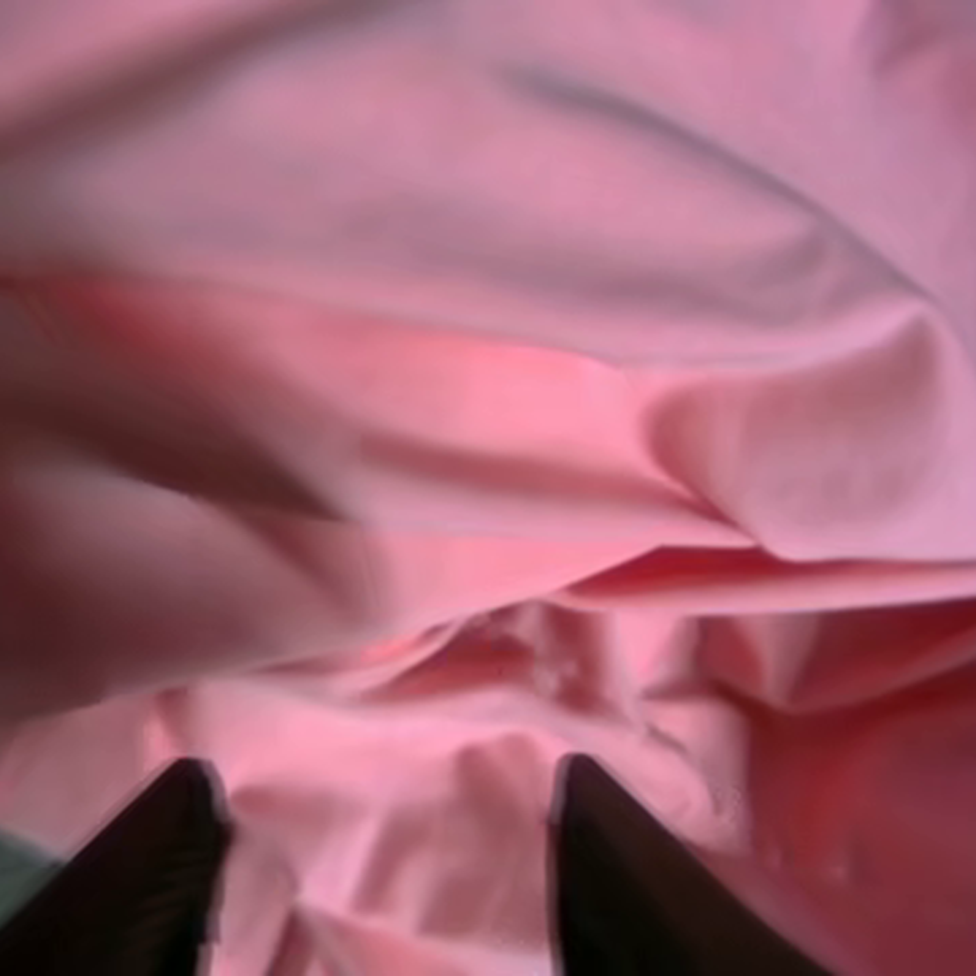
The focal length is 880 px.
Pointing the fingers straight at the pink fabric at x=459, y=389 calls for a shift of 1.5 centimetres to the right and 2.7 centimetres up.
Along the tool axis, the pink fabric sits beyond the tool tip by 5.6 centimetres.
